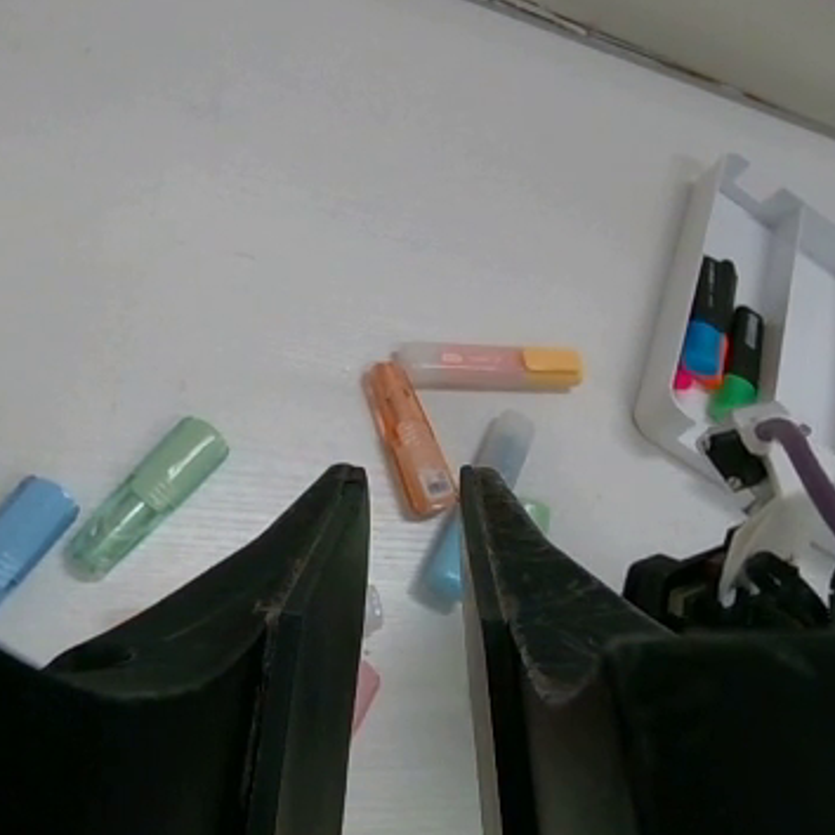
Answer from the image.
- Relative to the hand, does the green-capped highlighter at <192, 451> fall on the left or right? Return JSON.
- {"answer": "left"}
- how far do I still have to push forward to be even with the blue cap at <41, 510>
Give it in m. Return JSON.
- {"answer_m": 0.115}
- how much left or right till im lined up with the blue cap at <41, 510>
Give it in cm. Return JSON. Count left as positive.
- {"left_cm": 16.0}
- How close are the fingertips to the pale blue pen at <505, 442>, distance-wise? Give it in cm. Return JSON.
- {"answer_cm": 36.3}
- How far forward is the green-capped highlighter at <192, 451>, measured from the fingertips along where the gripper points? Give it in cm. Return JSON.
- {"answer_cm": 15.7}
